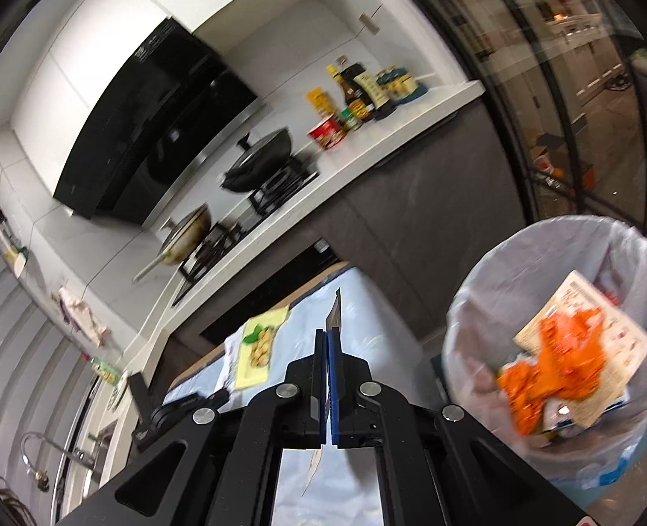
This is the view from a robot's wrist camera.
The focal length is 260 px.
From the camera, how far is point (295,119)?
1062 millimetres
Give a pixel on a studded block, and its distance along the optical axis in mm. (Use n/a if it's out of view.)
n/a
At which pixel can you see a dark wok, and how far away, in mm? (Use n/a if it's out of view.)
(261,161), 790 millimetres
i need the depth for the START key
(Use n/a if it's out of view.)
n/a
